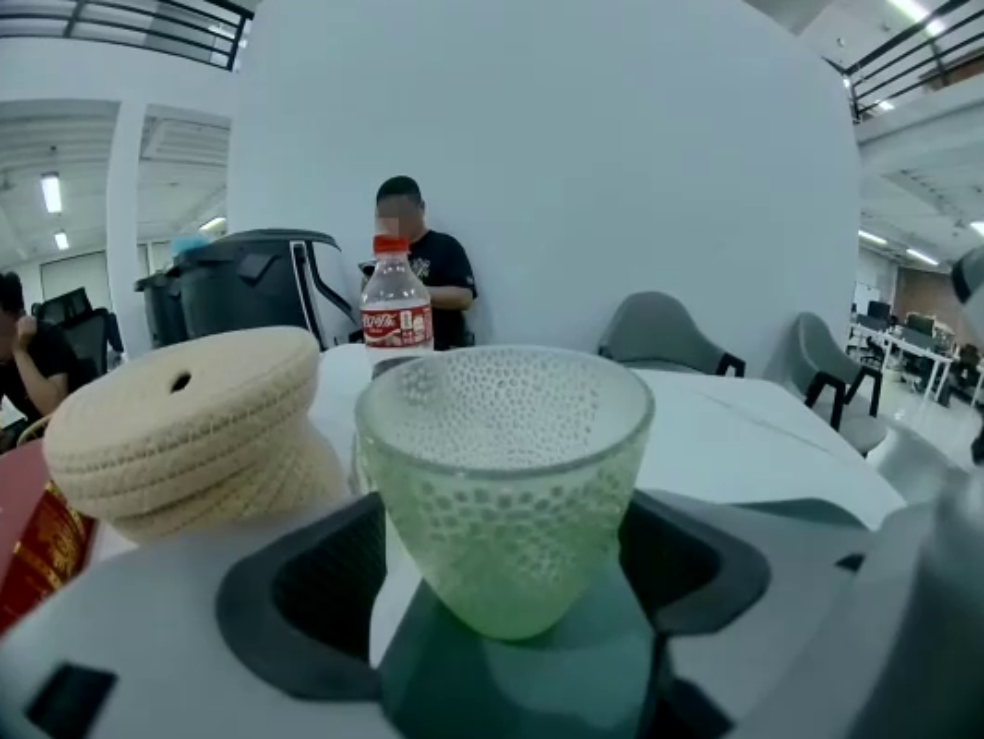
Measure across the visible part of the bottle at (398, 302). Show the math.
Actual span: about 5.4 cm
Edges: (362, 305), (429, 301)
Apparent span = sqrt((429 - 362)^2 + (305 - 301)^2) = 67 px
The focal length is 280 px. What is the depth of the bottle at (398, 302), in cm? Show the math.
Distance from the camera = focal length * actual span / apparent span = 280 * 5.4 / 67 = 22.6 cm
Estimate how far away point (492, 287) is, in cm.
119.8
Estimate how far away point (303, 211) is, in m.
1.29
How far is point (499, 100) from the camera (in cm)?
92.5
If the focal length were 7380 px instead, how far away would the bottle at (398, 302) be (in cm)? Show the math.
Distance from the camera = focal length * actual span / apparent span = 7380 * 5.4 / 67 = 594.8 cm
